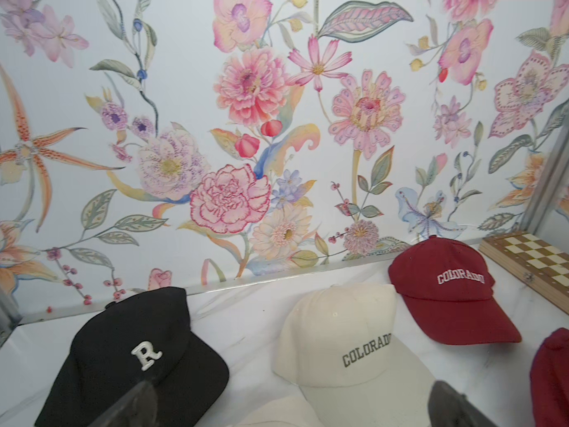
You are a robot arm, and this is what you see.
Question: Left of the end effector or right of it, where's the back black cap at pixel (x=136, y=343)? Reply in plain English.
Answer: Confirmed: left.

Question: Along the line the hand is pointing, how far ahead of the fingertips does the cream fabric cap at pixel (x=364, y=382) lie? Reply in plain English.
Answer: Estimated 19.0 cm.

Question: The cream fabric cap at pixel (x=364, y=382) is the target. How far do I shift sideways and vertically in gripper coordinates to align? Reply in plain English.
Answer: In the tool frame, pointing the fingers straight at the cream fabric cap at pixel (x=364, y=382) calls for a shift of 9.5 cm to the right and 23.9 cm down.

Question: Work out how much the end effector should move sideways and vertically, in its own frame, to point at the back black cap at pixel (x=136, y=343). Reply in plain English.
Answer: The sideways and vertical offset from the gripper's axis to the back black cap at pixel (x=136, y=343) is 20.9 cm to the left and 19.2 cm down.

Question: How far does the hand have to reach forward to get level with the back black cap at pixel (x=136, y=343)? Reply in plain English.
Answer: About 21.1 cm along the axis.

